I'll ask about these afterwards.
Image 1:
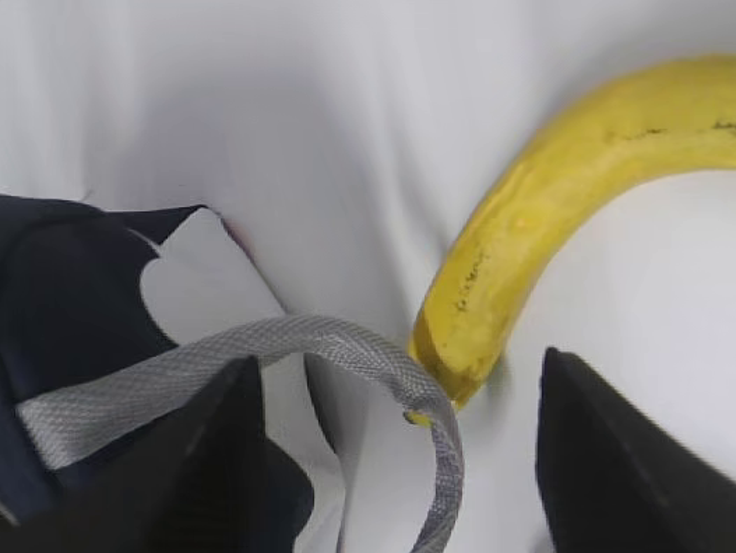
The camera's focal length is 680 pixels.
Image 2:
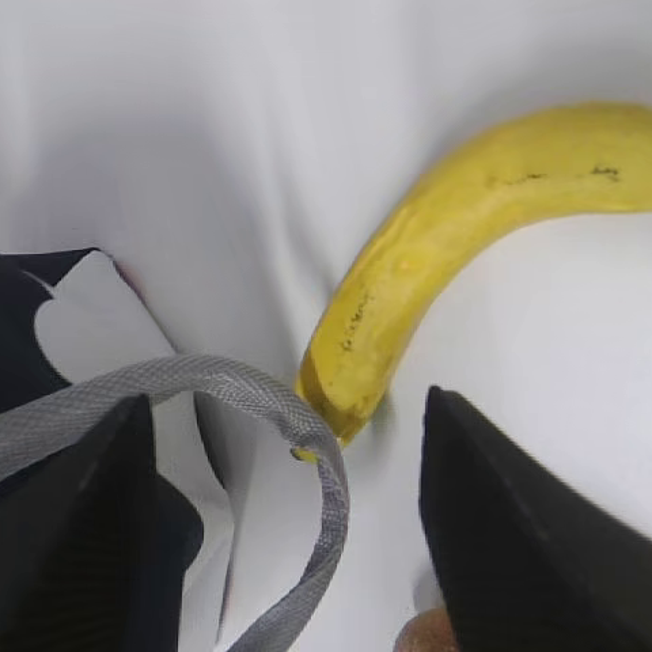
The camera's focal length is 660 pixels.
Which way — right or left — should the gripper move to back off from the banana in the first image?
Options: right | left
left
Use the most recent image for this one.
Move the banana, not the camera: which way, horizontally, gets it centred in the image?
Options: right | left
left
